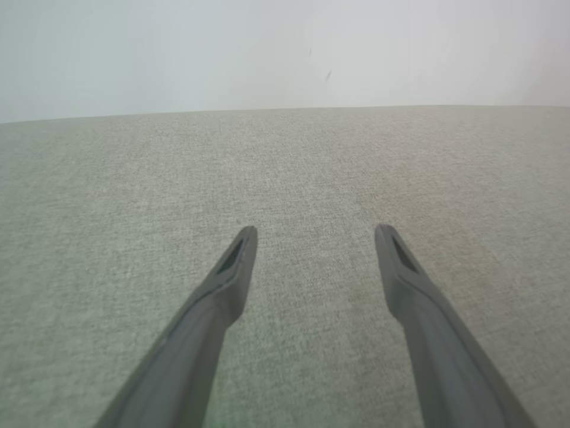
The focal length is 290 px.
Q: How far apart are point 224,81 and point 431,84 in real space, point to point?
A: Approx. 38.4cm.
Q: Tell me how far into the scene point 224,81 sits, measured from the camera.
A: Approx. 48.1cm.
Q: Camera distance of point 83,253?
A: Approx. 14.3cm.
